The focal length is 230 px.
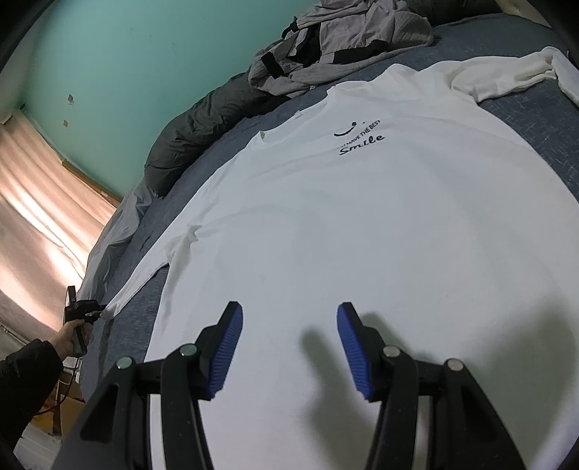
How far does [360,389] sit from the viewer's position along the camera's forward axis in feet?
0.216

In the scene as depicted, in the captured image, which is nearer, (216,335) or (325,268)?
(216,335)

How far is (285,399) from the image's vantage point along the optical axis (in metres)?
0.112

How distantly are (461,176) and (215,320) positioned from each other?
243 mm

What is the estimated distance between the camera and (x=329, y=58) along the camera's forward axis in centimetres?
48.0

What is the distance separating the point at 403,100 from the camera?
217 millimetres

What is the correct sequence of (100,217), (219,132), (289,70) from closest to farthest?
1. (289,70)
2. (219,132)
3. (100,217)

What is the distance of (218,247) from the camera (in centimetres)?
27.6

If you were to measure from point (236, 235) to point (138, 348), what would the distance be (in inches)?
11.44

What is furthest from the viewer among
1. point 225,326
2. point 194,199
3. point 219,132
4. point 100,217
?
point 100,217

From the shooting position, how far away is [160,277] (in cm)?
37.3

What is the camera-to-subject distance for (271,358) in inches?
5.42

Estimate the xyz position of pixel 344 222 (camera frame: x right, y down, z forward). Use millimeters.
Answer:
(42, -10, 170)

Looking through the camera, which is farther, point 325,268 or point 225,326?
point 325,268

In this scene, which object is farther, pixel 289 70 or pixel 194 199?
pixel 289 70

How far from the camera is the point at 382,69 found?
0.347m

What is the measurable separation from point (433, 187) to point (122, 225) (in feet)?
4.870

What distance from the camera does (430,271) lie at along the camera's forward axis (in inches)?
4.18

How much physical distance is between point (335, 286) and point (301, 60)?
2.390ft

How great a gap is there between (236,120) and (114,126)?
115.7cm

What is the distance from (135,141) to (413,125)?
66.66 inches

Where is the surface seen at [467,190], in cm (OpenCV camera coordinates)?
(11.7, -3.2, 11.4)

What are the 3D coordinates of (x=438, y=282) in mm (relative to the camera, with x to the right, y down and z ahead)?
(80, 24, 100)
